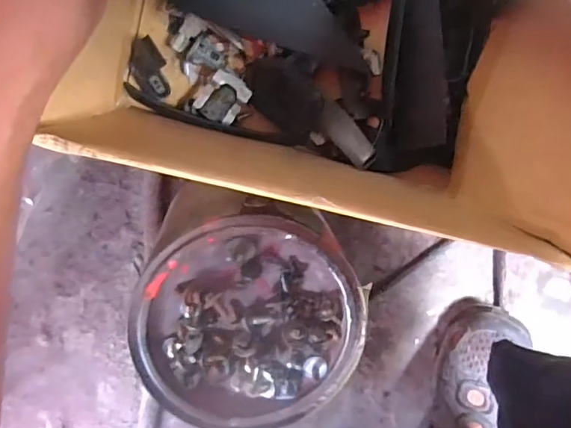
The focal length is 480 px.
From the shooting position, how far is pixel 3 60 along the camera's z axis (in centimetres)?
20.9

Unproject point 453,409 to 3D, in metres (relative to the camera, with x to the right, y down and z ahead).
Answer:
(0.182, 0.211, 0.543)

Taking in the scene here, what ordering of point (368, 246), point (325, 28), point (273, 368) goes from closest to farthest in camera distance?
1. point (273, 368)
2. point (325, 28)
3. point (368, 246)

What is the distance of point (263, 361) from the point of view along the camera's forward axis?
360 mm

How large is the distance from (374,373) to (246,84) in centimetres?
36.0

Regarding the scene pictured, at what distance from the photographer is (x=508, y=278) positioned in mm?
574

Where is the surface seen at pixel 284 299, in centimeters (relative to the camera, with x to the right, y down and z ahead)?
(-0.1, 6.0, 34.6)

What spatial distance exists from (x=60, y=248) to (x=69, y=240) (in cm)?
1.2

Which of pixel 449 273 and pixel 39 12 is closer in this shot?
pixel 39 12

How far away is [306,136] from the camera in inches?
17.02

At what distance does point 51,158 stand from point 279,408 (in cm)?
31.7

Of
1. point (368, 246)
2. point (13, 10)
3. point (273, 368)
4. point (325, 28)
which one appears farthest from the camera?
point (368, 246)

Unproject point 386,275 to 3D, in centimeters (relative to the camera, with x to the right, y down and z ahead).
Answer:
(11.1, 6.7, 53.9)

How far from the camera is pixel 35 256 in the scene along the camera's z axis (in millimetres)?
506

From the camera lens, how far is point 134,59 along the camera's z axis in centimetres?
41.5

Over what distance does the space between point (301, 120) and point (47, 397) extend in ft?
1.362

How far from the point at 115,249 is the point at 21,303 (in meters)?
0.112

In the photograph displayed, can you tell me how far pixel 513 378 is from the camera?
17.32 inches

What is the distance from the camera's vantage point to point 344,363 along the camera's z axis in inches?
14.15

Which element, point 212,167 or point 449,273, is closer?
point 212,167

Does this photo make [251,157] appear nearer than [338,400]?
Yes

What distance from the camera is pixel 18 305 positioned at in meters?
0.516

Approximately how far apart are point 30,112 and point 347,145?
0.271 meters
